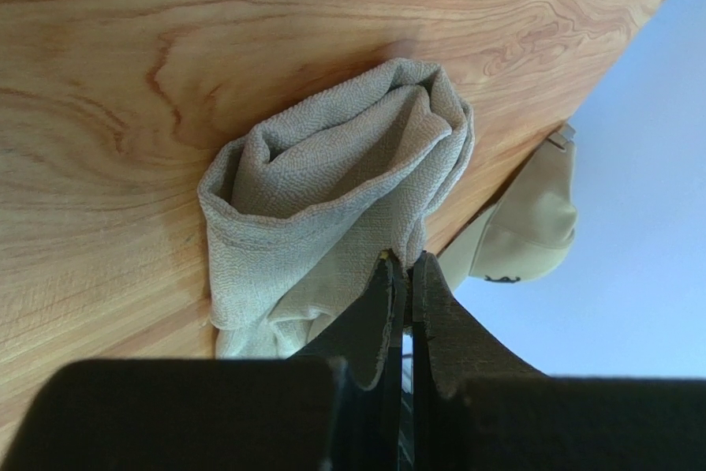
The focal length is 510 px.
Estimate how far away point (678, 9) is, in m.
0.572
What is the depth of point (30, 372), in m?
0.125
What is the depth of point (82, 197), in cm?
9.8
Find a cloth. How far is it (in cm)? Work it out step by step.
Pixel: (321, 189)
Edges: (211, 285), (460, 98)
Apparent size = √((460 - 211)² + (285 - 98)²) = 311 px
True size ≈ 9.2 cm
Depth = focal length × true size / apparent size = 510 × 9.2 / 311 = 15.1 cm
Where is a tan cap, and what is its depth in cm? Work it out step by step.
Pixel: (510, 247)
Edges: (501, 199), (564, 257)
Apparent size = √((564 - 501)² + (257 - 199)²) = 86 px
True size ≈ 10.0 cm
Depth = focal length × true size / apparent size = 510 × 10.0 / 86 = 59.3 cm
